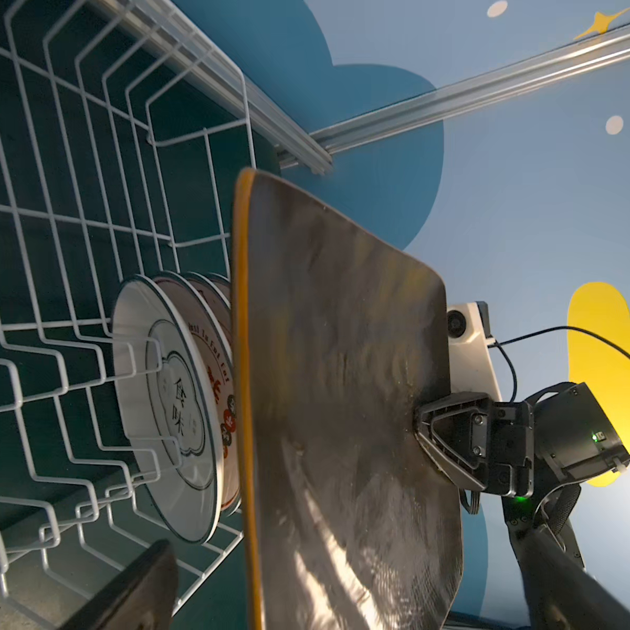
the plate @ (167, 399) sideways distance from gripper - 15.0 cm left
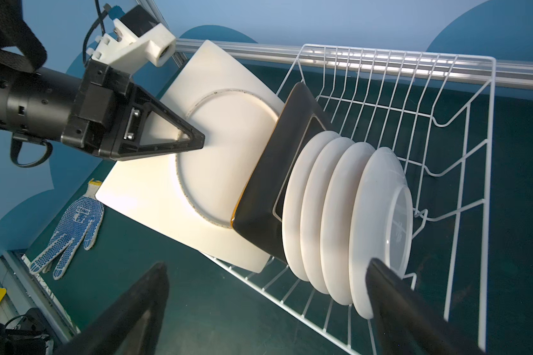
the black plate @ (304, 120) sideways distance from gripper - 5.7 cm right
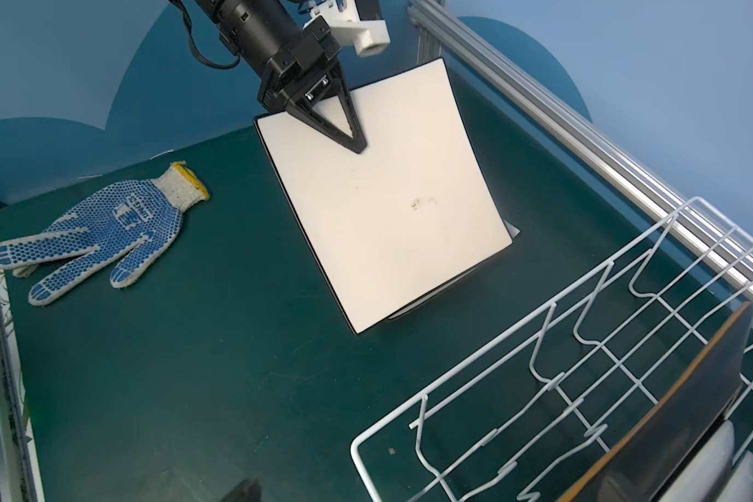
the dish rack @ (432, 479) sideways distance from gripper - 1.3 cm right
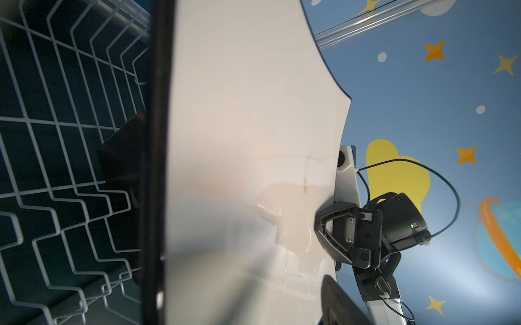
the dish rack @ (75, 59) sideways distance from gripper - 27.2 cm left
